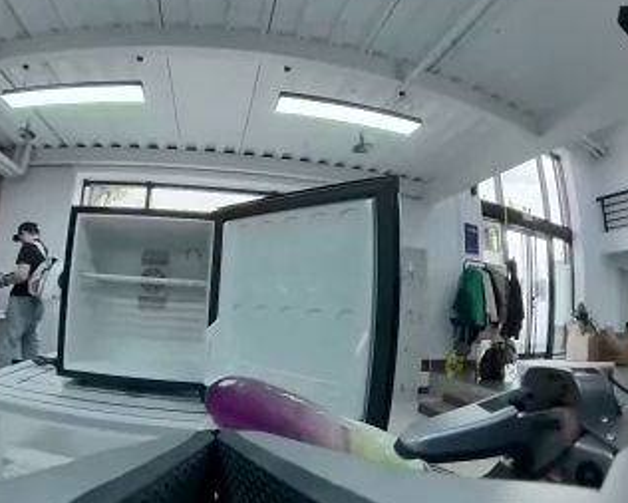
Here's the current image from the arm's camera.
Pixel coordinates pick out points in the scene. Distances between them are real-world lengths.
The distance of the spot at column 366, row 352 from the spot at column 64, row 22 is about 2682 millimetres.
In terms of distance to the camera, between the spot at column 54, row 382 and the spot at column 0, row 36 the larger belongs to the spot at column 0, row 36.
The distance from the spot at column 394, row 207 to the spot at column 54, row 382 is 899 millimetres.
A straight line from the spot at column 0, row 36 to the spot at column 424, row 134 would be 3974 millimetres long.
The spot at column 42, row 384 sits 503 millimetres from the camera.
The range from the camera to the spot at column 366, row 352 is 502 millimetres.
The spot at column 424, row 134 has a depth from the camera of 3296 millimetres.
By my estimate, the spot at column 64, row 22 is 1390 millimetres from the camera.
